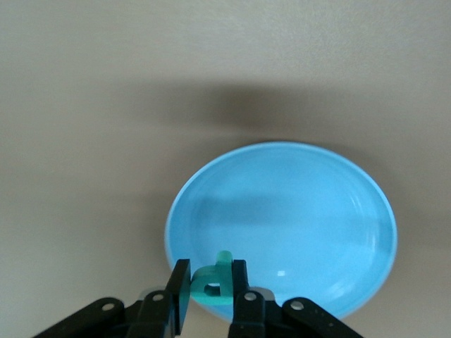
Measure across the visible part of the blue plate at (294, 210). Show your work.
Real size ~ 18.8 cm
Opposite edges: (183, 186), (394, 258)
Apparent size = sqrt((394 - 183)**2 + (258 - 186)**2) = 223 px
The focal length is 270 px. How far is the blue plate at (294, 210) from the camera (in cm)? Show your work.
Depth = focal length * real size / apparent size = 270 * 18.8 / 223 = 22.8 cm
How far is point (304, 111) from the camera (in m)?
0.217
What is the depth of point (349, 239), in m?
0.247
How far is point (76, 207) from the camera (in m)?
0.273
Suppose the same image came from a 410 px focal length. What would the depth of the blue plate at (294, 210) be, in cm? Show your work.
Depth = focal length * real size / apparent size = 410 * 18.8 / 223 = 34.6 cm
